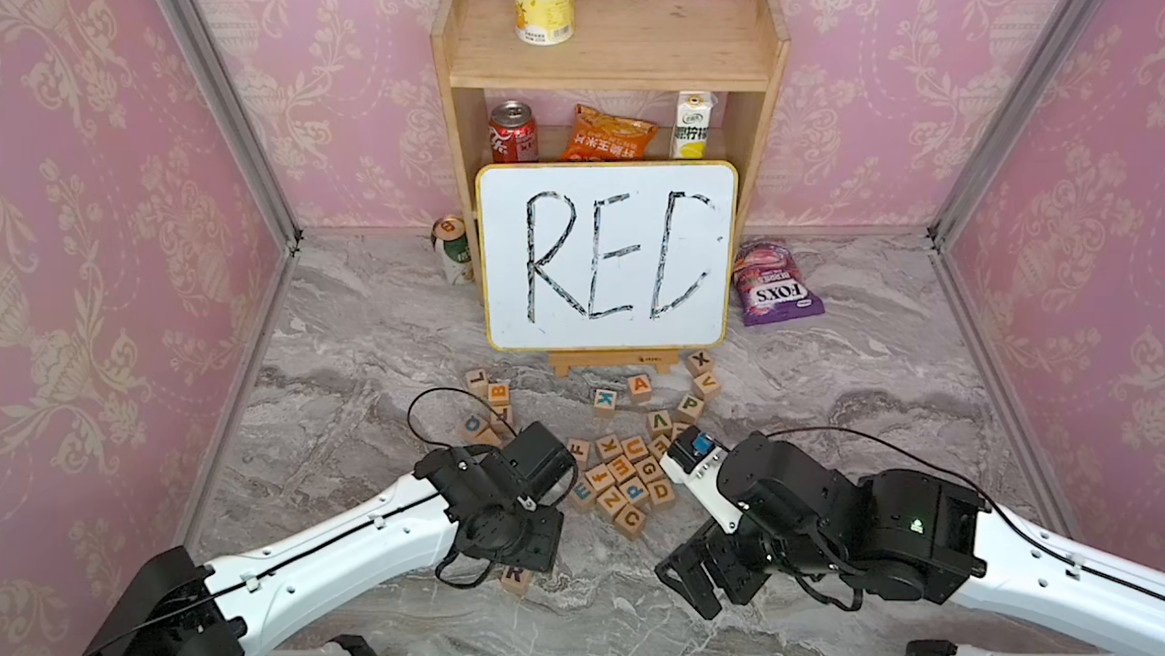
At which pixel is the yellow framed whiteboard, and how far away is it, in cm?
(641, 268), 95.5 cm
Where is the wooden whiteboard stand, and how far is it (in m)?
(664, 361), 1.009 m
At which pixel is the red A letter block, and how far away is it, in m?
(637, 387), 0.994 m
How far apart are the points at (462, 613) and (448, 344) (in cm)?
40.1
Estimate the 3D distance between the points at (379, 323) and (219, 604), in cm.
69.4
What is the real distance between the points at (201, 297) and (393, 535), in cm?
66.0
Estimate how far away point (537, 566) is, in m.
0.719
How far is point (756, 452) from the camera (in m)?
0.533
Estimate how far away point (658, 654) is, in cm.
79.9
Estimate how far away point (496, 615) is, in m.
0.829
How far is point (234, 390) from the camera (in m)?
1.086
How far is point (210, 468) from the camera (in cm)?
100.1
